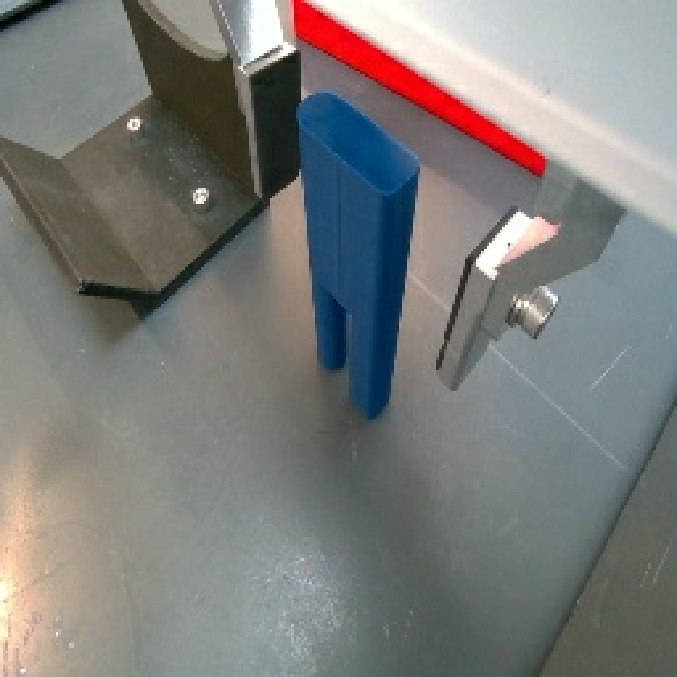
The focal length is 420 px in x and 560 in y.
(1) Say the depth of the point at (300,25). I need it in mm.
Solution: 315 mm
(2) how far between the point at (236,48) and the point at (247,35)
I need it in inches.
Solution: 0.2 in
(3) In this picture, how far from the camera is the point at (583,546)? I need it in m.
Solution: 0.162 m
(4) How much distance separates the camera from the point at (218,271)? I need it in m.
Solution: 0.228 m
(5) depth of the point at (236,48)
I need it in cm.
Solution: 13.5 cm
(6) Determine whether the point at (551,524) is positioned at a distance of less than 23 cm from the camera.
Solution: Yes
